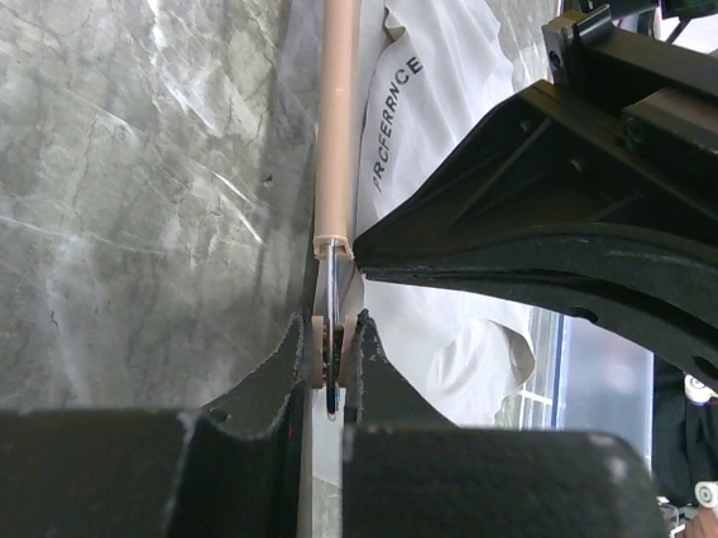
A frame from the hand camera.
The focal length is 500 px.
* **farther object (point (717, 451) | point (290, 158)):** point (717, 451)
* **line length point (12, 291) to point (290, 158):** 10 cm
* **point (368, 187) distance to camera:** 22 cm
